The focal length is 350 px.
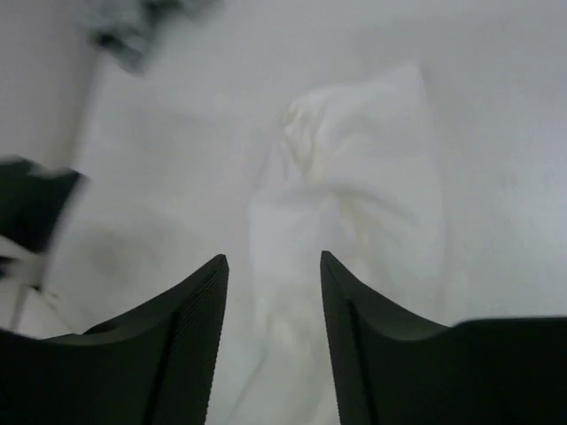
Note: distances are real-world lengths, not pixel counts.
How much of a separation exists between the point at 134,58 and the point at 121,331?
54.1cm

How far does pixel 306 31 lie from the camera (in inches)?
14.03

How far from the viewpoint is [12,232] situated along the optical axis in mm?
276

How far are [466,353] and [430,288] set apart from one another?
23.8cm

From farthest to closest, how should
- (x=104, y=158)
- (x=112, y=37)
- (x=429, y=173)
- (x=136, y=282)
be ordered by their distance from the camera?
(x=104, y=158), (x=112, y=37), (x=136, y=282), (x=429, y=173)

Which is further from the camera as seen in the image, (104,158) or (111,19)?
(104,158)

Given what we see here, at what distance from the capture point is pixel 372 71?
1.008 feet

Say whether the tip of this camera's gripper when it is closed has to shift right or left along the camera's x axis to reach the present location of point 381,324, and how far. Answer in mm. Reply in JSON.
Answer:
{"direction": "right", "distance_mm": 25}

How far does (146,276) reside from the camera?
0.44 metres

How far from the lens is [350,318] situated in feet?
0.27

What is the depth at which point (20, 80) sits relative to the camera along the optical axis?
1.819ft

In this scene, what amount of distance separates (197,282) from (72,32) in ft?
2.23

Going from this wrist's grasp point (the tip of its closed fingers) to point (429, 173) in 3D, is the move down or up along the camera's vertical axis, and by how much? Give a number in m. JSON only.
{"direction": "up", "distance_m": 0.052}

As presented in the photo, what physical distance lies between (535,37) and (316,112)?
174 mm

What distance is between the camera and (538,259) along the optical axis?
220 mm

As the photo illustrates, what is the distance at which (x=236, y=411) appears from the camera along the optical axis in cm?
33.3

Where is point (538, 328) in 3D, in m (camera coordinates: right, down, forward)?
(0.024, 0.011, 0.033)

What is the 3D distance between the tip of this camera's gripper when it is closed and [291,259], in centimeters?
17.7

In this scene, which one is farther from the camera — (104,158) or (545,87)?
(104,158)

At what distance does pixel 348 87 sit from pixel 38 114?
21.55 inches

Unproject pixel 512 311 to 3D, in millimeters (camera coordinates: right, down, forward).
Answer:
(148, 62, 223)

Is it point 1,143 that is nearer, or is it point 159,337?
point 159,337

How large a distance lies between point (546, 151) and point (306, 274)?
0.20 meters

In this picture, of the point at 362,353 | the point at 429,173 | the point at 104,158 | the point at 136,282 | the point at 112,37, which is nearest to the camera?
the point at 362,353

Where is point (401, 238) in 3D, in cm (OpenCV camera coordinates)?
(9.1, 1.8, 27.1)

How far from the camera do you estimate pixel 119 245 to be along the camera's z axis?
1.606 ft

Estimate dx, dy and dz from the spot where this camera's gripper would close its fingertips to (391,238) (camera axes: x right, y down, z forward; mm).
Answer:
(89, -1, 126)
